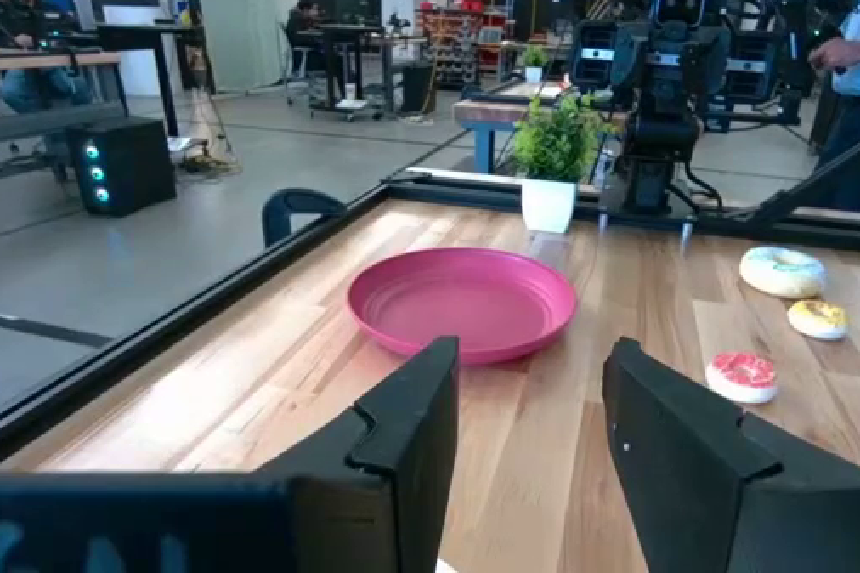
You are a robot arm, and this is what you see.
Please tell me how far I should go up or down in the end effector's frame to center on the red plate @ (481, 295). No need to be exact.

down by 15 centimeters

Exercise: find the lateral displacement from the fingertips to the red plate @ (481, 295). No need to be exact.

left by 2 centimeters

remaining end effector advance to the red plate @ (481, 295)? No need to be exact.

39 centimeters

